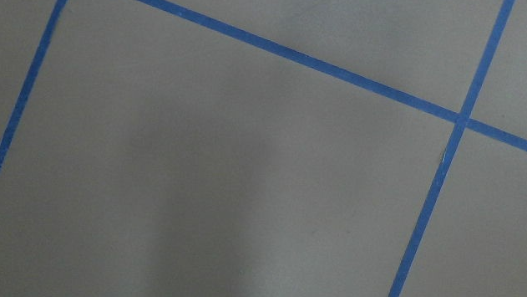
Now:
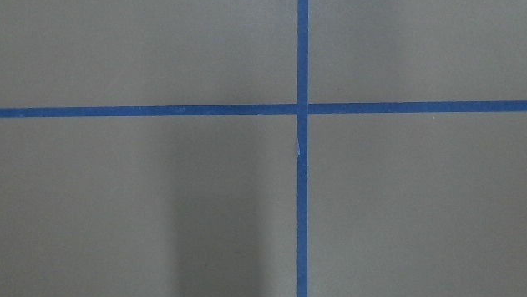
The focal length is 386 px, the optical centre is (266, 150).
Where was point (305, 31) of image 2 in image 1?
[493, 48]
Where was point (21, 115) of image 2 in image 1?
[177, 13]
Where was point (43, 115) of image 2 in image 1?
[201, 22]
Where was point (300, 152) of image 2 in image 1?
[443, 160]
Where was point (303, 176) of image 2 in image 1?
[438, 183]
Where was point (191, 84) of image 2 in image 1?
[364, 53]
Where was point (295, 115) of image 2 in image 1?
[452, 124]
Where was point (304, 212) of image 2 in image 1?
[425, 217]
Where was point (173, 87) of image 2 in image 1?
[345, 49]
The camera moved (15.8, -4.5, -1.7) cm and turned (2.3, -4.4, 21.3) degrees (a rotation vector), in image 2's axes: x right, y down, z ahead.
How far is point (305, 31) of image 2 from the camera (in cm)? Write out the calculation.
Same point in image 1: (493, 48)
Lens distortion: small
Without the rotation = (493, 48) rotated by (-2.3, 4.4, -21.3) degrees = (478, -23)
Disparity in x = 478 - 305 = 173 px
Pixels from centre = 478 - 266 = 212 px
Depth = (focal length · move right - pixels from centre · move ahead) / disparity = (386 · 15.8 - 212 · (-1.7)) / 173 = (6098.8 - (-360.4)) / 173 = 6459.2 / 173 = 37.3 cm
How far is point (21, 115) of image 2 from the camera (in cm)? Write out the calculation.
Same point in image 1: (177, 13)
Lens distortion: small
Without the rotation = (177, 13) rotated by (-2.3, 4.4, -21.3) degrees = (169, 67)
Disparity in x = 169 - 21 = 148 px
Pixels from centre = 169 - 266 = -97 px
Depth = (focal length · move right - pixels from centre · move ahead) / disparity = (386 · 15.8 - (-97) · (-1.7)) / 148 = (6098.8 - 164.9) / 148 = 5933.9 / 148 = 40.1 cm
